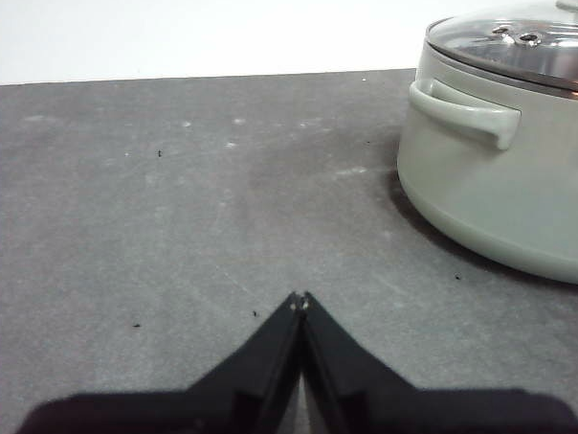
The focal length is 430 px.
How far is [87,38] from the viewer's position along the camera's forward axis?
2.107 feet

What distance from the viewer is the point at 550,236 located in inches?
10.33

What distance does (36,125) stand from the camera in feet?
1.714

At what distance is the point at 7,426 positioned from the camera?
0.701 ft

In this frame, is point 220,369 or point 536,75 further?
point 536,75

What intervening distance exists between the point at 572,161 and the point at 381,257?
13.7 centimetres

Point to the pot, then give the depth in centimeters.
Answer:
(504, 180), 26.5 centimeters

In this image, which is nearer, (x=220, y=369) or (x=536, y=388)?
(x=220, y=369)

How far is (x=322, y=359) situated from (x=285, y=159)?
15.01 inches

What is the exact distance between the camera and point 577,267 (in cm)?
26.6

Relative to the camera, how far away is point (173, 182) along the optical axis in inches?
16.23

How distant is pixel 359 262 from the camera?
32.0cm

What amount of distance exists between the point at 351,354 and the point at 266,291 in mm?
205

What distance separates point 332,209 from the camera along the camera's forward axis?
1.242 ft

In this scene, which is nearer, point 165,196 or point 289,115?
point 165,196

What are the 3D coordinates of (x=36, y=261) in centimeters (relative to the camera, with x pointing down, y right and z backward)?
(3.1, -17.9, -31.5)

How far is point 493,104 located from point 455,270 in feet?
0.392

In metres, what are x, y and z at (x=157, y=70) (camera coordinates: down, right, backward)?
(-0.228, -0.205, -0.686)
